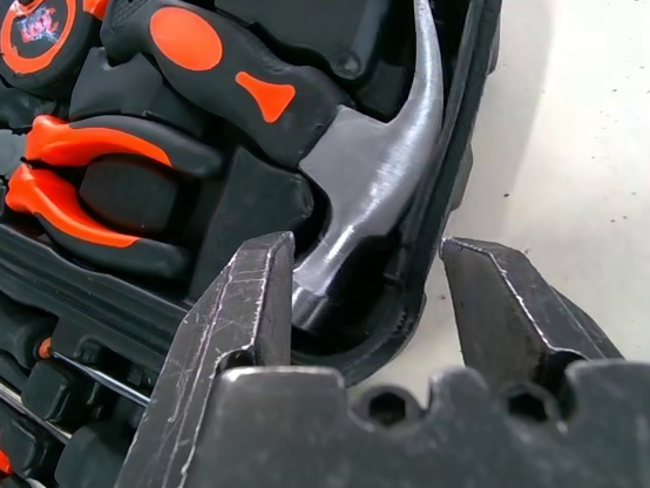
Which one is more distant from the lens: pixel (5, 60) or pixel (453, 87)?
pixel (5, 60)
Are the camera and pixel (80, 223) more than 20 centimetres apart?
nope
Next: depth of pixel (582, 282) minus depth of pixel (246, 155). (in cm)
-3.3 centimetres
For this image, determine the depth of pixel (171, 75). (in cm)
15.8 centimetres
